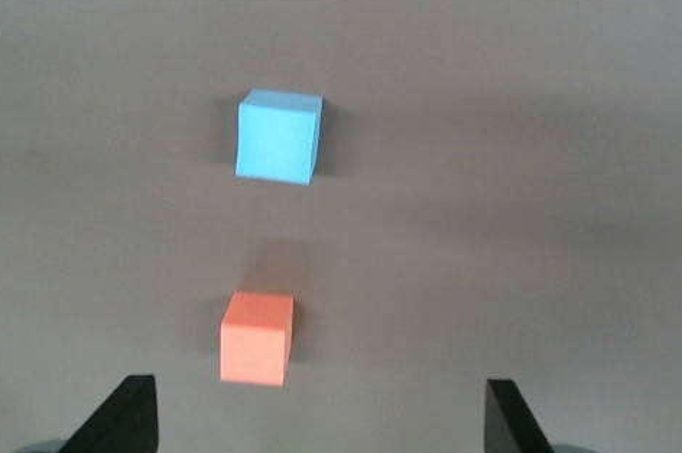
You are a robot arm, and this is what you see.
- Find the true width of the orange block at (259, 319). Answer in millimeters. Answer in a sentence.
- Side to side, the width of the orange block at (259, 319) is about 64 mm.
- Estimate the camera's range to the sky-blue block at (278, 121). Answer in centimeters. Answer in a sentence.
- Along the camera's viewing axis, the sky-blue block at (278, 121) is 44.4 cm out.
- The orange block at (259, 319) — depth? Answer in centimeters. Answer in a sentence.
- The z-distance from the camera to the orange block at (259, 319) is 53.1 cm.
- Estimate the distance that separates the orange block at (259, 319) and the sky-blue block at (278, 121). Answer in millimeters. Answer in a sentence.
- Measured in 3D, the distance from the orange block at (259, 319) to the sky-blue block at (278, 121) is 200 mm.
